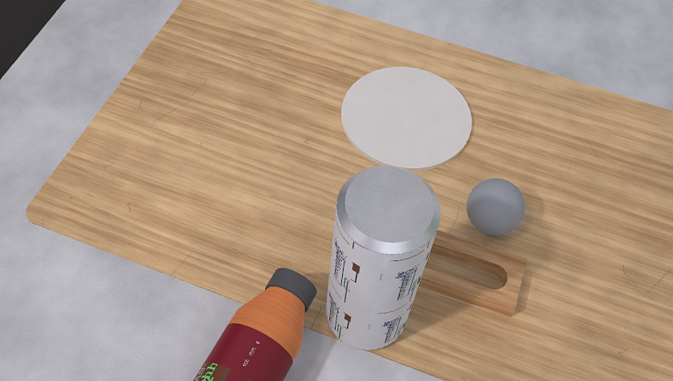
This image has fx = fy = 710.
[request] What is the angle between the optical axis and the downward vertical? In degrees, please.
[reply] 34
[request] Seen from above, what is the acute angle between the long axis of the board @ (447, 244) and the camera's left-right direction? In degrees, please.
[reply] 19
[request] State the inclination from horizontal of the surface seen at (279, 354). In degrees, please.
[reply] 47
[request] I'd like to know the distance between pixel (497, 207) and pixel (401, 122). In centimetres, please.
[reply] 11.6
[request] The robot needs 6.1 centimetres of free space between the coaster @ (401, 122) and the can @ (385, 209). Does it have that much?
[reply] Yes
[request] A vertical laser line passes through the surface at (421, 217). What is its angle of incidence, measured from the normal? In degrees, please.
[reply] 0
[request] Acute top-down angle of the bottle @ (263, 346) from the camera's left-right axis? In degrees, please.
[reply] 64
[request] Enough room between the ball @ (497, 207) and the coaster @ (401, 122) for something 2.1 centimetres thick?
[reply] Yes
